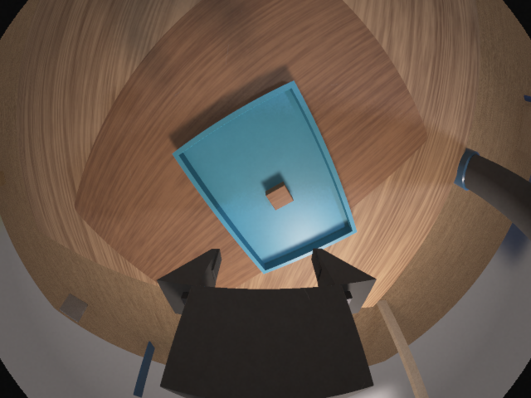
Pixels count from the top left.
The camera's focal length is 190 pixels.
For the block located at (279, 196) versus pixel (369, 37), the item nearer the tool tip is the block located at (279, 196).
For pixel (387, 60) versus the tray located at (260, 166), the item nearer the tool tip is the tray located at (260, 166).
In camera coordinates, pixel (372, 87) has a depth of 20.1 cm.
